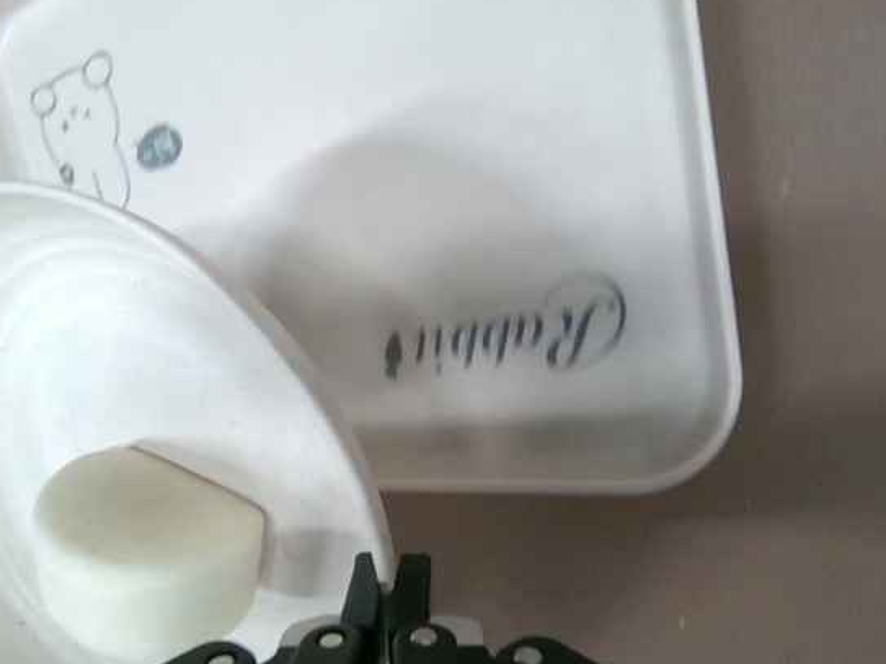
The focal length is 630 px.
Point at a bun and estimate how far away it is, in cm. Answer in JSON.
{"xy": [146, 544], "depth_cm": 16.2}
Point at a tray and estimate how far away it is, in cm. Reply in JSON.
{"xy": [446, 177], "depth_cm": 20.1}
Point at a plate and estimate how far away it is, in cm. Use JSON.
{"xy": [88, 371], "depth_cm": 19.4}
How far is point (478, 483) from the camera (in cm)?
22.3
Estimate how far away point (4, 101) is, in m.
0.294
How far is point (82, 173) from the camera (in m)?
0.282
